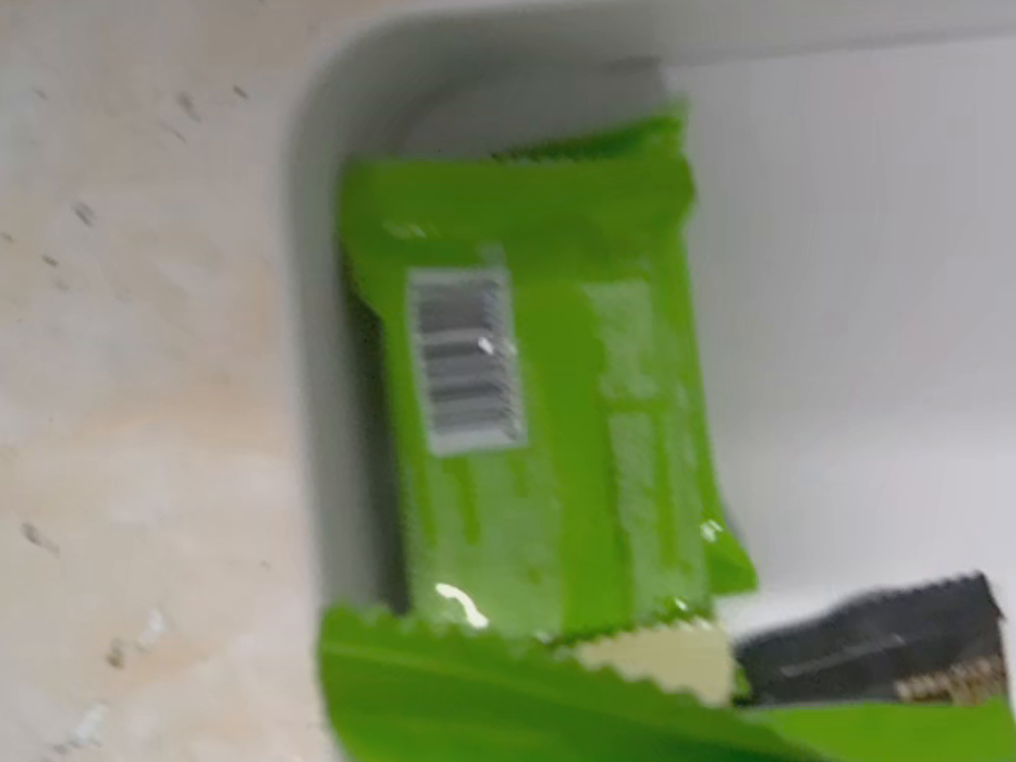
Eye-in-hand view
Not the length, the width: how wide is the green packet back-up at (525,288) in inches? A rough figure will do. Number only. 2
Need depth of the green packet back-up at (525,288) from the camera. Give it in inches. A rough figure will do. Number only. 6
